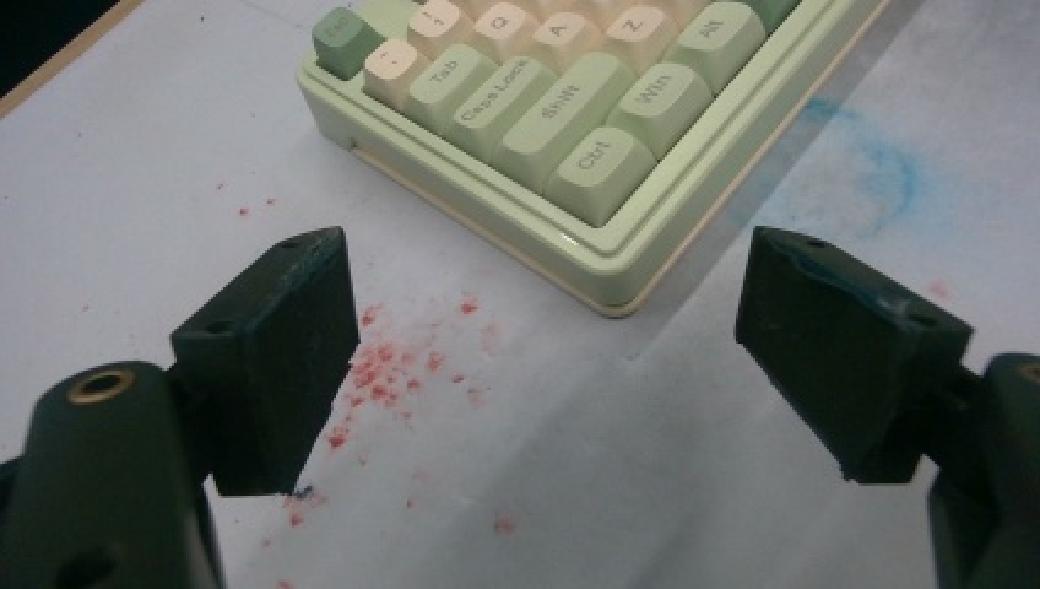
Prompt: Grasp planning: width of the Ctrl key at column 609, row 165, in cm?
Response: Approx. 2.2 cm

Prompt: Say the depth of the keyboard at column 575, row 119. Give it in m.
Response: Approx. 0.131 m

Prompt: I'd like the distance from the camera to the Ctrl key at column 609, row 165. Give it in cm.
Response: Approx. 12.2 cm

